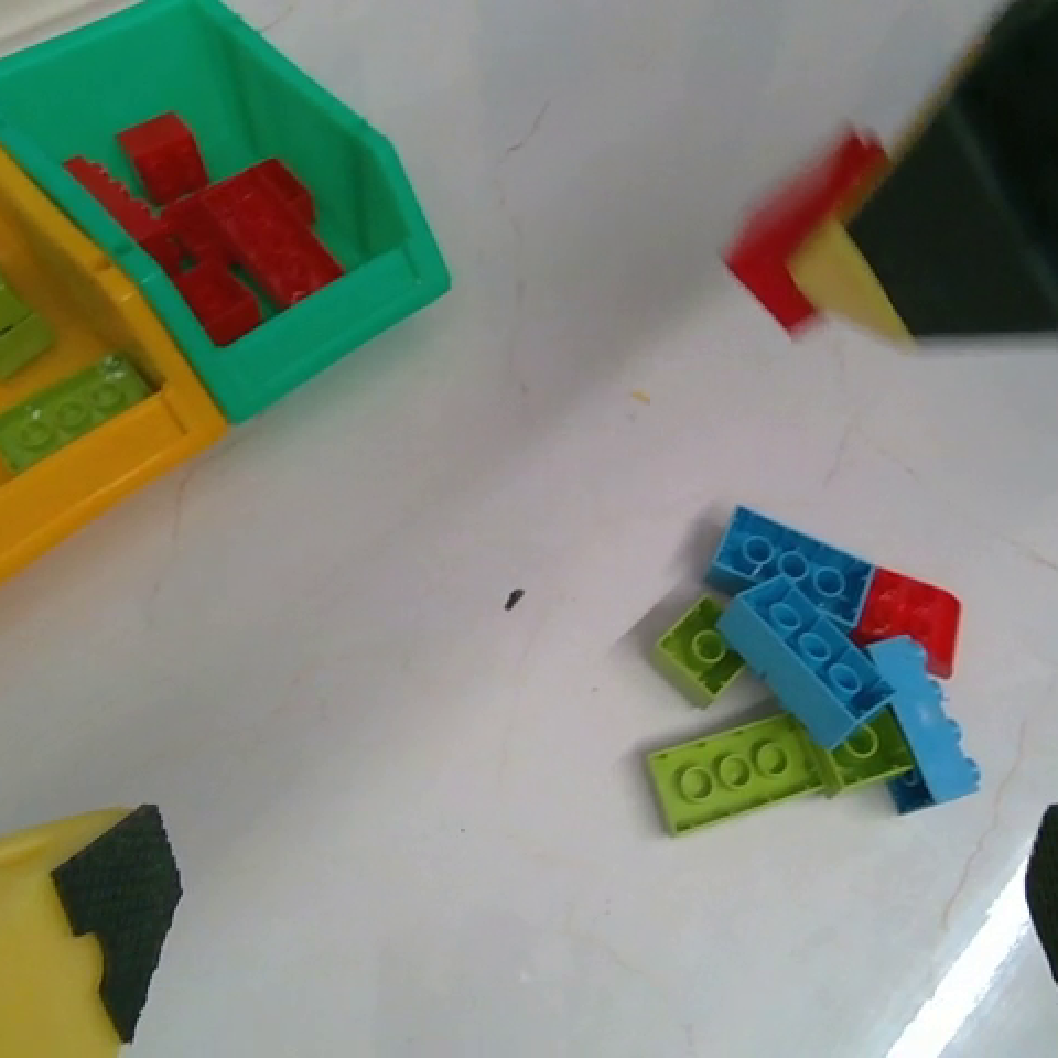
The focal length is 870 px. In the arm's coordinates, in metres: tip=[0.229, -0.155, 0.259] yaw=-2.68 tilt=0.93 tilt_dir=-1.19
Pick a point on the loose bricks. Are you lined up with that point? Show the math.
Loose bricks: pixel (823, 664)
Going straight down, the gripper lands at: (527, 940)
Error right in the image ~ 0.113 m
Error up in the image ~ 0.096 m
Image right, in the arm's axes = (cos(yaw), sin(yaw)) = (cos(-2.68), sin(-2.68)) = (-0.895, -0.445)
Image up, in the arm's axes = (-sin(yaw), cos(yaw)) = (0.445, -0.895)
Move = error right * image right + error up * image up = 0.113 * (-0.895, -0.445) + 0.096 * (0.445, -0.895) = (-0.058, -0.136) m
Goal = tip + move = (0.229, -0.155) + (-0.058, -0.136) = (0.171, -0.291) m
Length of the move = sqrt((-0.058)**2 + (-0.136)**2) = 0.148 m
Lined up (within 0.02 m)? 0.148 >= 0.02, so no
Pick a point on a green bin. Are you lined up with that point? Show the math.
Green bin: pixel (327, 340)
Going straight down, the gripper lands at: (527, 940)
Error right in the image ~ -0.092 m
Error up in the image ~ 0.233 m
Image right, in the arm's axes = (cos(yaw), sin(yaw)) = (cos(-2.68), sin(-2.68)) = (-0.895, -0.445)
Image up, in the arm's axes = (-sin(yaw), cos(yaw)) = (0.445, -0.895)
Move = error right * image right + error up * image up = -0.092 * (-0.895, -0.445) + 0.233 * (0.445, -0.895) = (0.186, -0.168) m
Goal = tip + move = (0.229, -0.155) + (0.186, -0.168) = (0.415, -0.323) m
Length of the move = sqrt(0.186**2 + (-0.168)**2) = 0.251 m
Lined up (within 0.02 m)? 0.251 >= 0.02, so no
